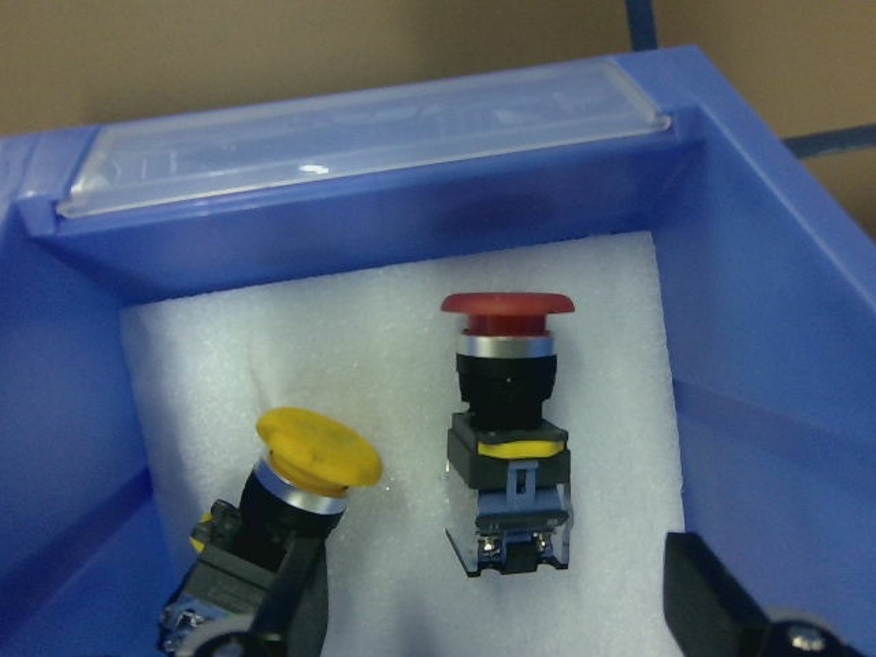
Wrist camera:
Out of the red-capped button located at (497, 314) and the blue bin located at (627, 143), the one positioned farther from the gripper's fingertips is the blue bin.
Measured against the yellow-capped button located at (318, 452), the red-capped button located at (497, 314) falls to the right in the image.
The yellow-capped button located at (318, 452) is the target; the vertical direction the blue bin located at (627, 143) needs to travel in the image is down.
